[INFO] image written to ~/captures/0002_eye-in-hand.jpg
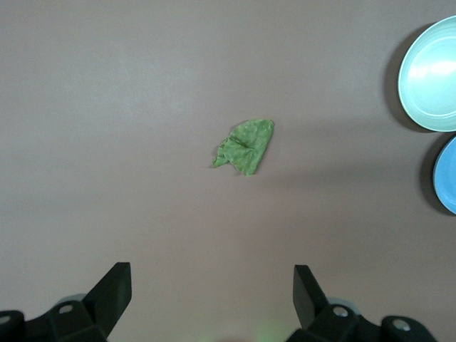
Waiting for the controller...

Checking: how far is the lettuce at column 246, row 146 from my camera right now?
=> 0.541 m
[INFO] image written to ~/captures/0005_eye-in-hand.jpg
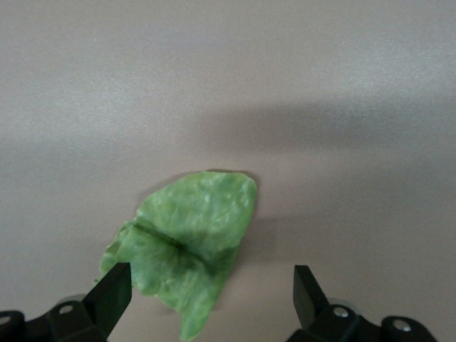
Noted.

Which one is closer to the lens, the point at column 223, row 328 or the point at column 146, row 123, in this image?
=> The point at column 146, row 123
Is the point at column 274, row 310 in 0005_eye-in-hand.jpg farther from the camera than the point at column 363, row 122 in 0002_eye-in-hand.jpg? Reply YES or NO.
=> NO
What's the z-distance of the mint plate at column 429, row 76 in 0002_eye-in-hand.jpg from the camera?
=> 0.506 m
